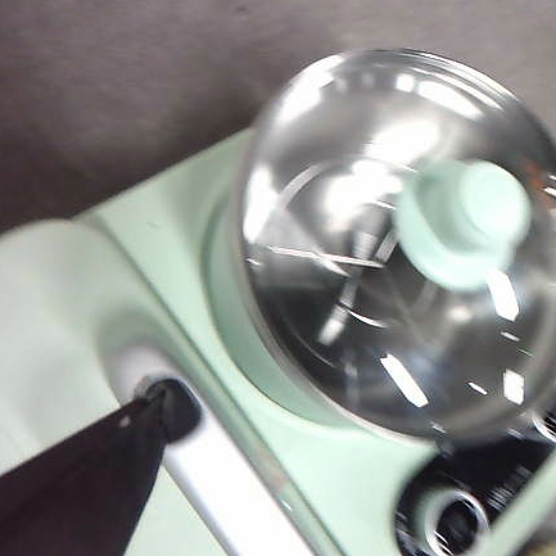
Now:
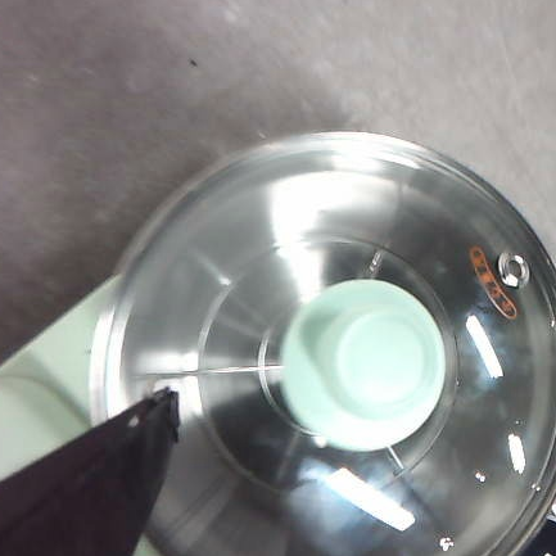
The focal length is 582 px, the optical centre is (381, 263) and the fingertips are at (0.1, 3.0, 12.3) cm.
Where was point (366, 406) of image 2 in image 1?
[487, 233]
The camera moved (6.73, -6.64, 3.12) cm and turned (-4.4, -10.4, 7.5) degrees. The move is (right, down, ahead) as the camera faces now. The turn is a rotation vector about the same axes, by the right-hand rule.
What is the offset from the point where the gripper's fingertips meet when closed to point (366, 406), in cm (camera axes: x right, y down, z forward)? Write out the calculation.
In image 1: (487, 233)
Lens distortion: small
Corrected for the turn = (487, 233) rotated by (4.4, 10.4, -7.5) degrees = (594, 164)
Parallax in y = 164 - 406 = -242 px
Pixels from centre = 164 - 263 = -99 px
Depth = (focal length · move down - pixels from centre · move ahead) / parallax = (582 · (-6.64) - (-99) · 3.12) / (-242) = (-3864.48 - (-308.88)) / (-242) = -3555.6 / (-242) = 14.7 cm
Right of the camera = (x - centre x) · depth / focal length = (366 - 381) · 14.7 / 582 = -0.4 cm
Down from the camera = (y - centre y) · depth / focal length = (406 - 263) · 14.7 / 582 = 3.6 cm
From the fingertips = (right, down, depth) - fingertips = (-0.4, 3.6, 14.7) - (0.1, 3.0, 12.3) = (-0.5, 0.6, 2.4) cm
Between the fingers? no
